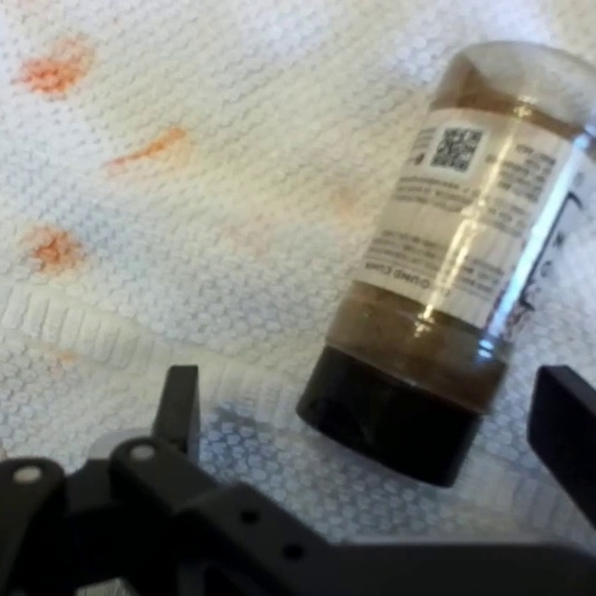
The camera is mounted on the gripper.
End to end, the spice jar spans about 4.1 inches.
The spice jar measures 1.6 inches across.
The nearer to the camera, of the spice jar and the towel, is the spice jar.
